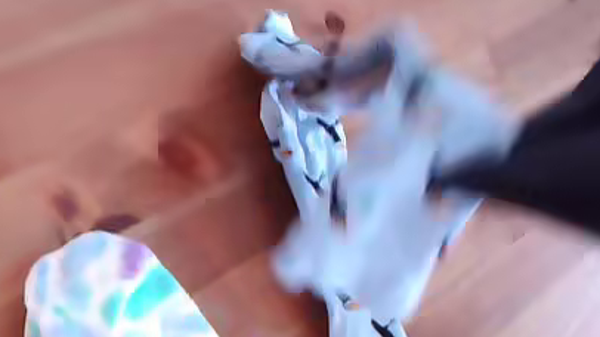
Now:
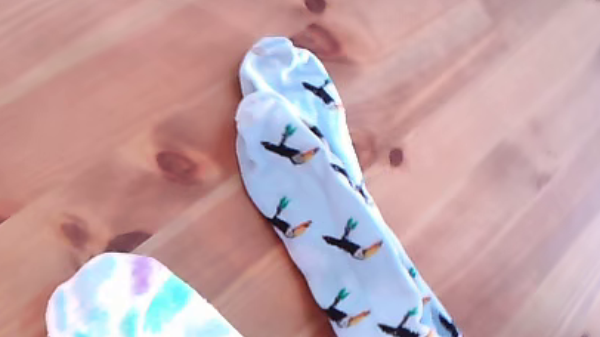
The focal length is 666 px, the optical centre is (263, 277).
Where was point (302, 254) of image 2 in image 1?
[281, 265]
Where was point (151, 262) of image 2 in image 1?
[142, 248]
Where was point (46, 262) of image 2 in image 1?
[32, 229]
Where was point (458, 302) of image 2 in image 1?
out of view
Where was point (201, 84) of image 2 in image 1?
[214, 82]
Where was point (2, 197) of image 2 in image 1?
out of view
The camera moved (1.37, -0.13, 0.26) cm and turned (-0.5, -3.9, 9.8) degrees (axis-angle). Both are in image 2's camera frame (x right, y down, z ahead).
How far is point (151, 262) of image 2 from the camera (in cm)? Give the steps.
Match in image 1: (142, 248)
Lens distortion: small
With the camera's turn undone = (142, 248) rotated by (0.5, 3.9, -9.8) degrees = (184, 259)
Parallax in x = 184 - 151 = 33 px
Pixels from centre = 184 - 263 = -79 px
Depth = (focal length · move right - pixels from centre · move ahead) / parallax = (666 · 1.37 - (-79) · 0.26) / 33 = (912.42 - (-20.54)) / 33 = 932.96 / 33 = 28.3 cm
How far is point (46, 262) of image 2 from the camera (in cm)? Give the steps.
Match in image 1: (32, 229)
Lens distortion: small
With the camera's turn undone = (32, 229) rotated by (0.5, 3.9, -9.8) degrees = (76, 260)
Parallax in x = 76 - 46 = 30 px
Pixels from centre = 76 - 263 = -187 px
Depth = (focal length · move right - pixels from centre · move ahead) / parallax = (666 · 1.37 - (-187) · 0.26) / 30 = (912.42 - (-48.62)) / 30 = 961.04 / 30 = 32.0 cm
